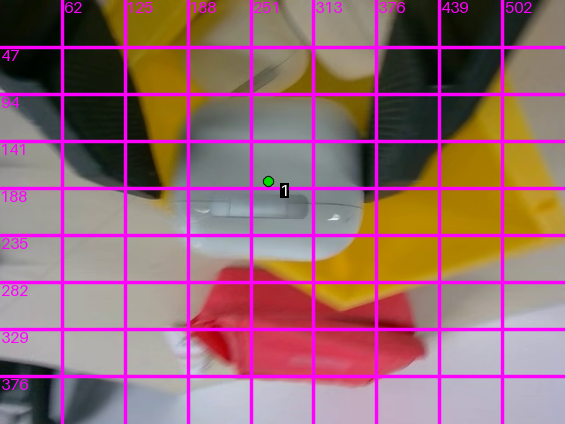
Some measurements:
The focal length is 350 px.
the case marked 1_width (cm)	4.9
